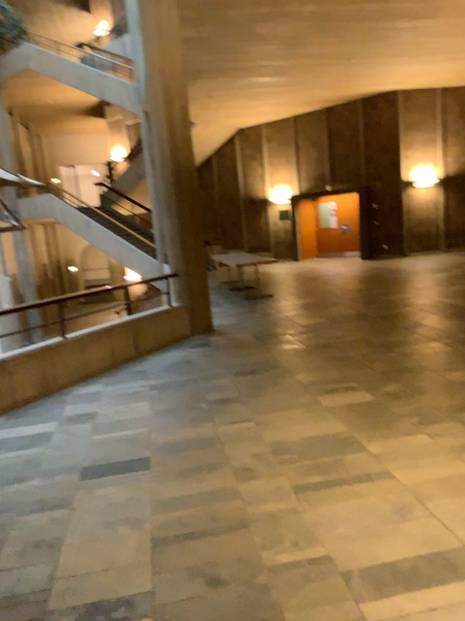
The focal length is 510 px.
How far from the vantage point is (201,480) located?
10.2 ft

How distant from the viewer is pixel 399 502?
269 centimetres

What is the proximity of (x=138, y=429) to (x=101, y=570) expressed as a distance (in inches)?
64.6

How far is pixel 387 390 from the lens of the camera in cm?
426

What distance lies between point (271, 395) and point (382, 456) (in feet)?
4.49

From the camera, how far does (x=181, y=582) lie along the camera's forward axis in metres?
2.24

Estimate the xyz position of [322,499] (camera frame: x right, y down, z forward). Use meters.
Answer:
(0.48, 1.03, 2.77)

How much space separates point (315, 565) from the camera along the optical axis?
2.27m

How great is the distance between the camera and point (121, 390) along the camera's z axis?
4988 millimetres

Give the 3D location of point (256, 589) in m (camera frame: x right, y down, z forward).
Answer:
(0.10, 1.18, 2.15)

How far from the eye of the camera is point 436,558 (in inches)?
88.4

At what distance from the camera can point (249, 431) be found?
3732mm

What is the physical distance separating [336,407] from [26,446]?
2379 mm

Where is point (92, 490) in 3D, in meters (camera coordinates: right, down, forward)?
(-0.86, 1.10, 3.11)

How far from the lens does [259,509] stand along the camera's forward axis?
2732 millimetres

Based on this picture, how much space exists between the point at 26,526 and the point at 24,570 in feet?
1.26

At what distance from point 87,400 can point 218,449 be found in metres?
1.82
